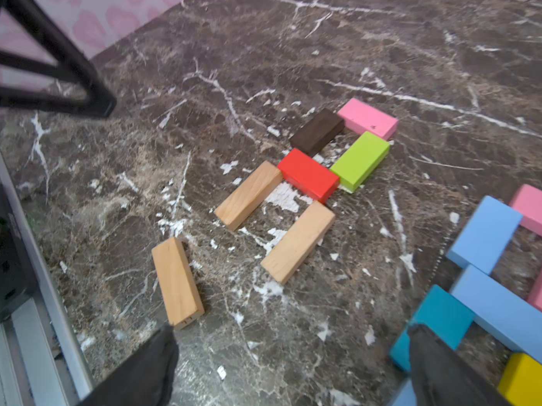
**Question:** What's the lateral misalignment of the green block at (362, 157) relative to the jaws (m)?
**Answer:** 0.070 m to the right.

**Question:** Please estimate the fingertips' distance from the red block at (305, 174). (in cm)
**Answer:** Approx. 18.1 cm.

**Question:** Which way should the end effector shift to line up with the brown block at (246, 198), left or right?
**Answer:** Left.

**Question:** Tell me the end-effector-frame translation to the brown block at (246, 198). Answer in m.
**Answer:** 0.047 m to the left, 0.034 m down, 0.168 m forward.

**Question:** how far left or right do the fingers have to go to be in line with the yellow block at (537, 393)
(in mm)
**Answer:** 149 mm to the right.

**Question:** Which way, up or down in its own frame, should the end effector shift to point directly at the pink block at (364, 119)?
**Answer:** Up.

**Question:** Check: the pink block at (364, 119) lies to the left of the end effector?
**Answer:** No.

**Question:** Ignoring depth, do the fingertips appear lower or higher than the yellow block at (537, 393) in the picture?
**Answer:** Higher.

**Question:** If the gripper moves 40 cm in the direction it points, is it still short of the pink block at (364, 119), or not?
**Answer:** No.

